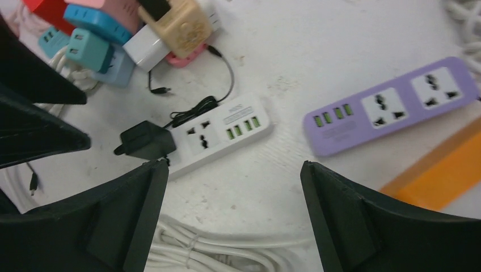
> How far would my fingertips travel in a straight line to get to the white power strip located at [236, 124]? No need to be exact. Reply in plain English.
About 5 in.
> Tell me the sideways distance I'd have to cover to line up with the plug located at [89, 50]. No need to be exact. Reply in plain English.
My estimate is 7 in left.
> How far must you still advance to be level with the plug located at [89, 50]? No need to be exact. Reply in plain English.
About 7 in along the axis.
